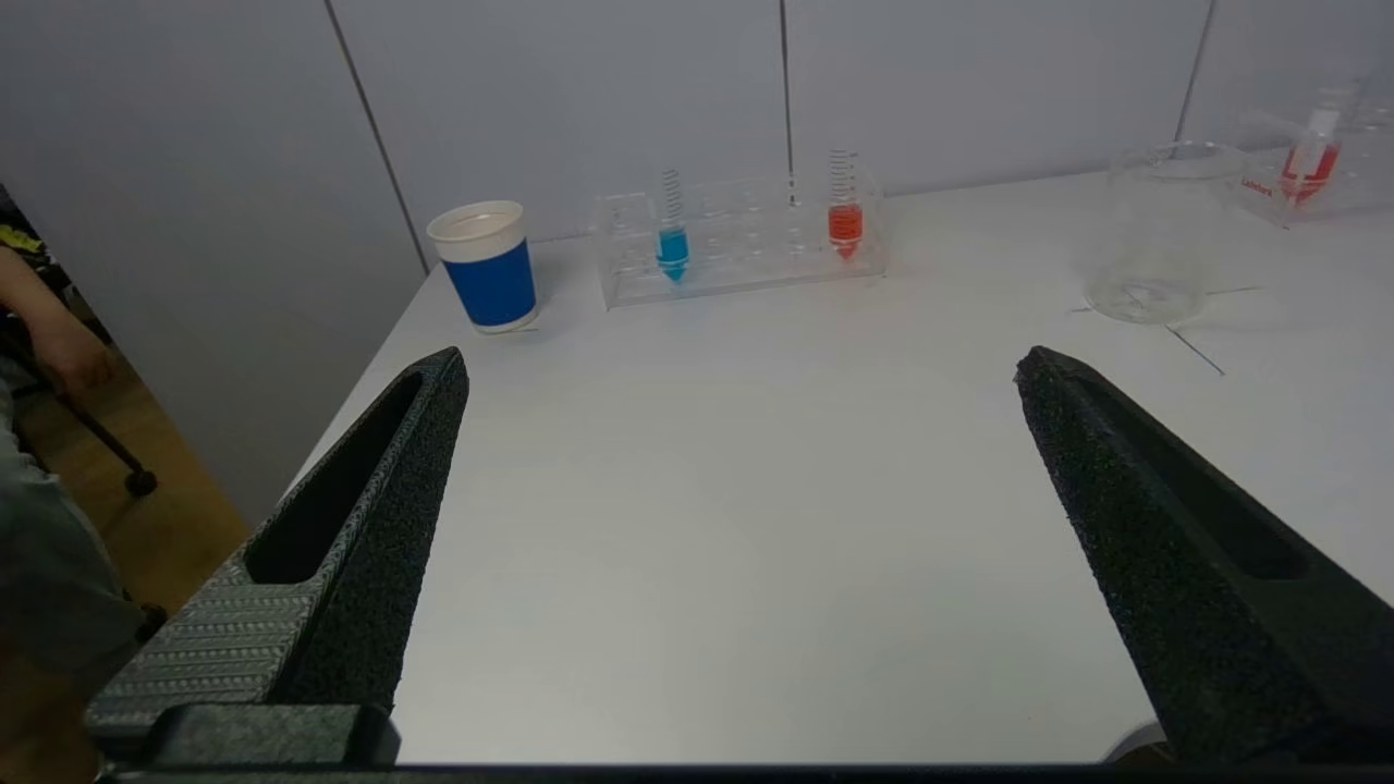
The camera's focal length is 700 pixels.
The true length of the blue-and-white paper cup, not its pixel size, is 11.5 centimetres.
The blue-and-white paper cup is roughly 6.6 centimetres across.
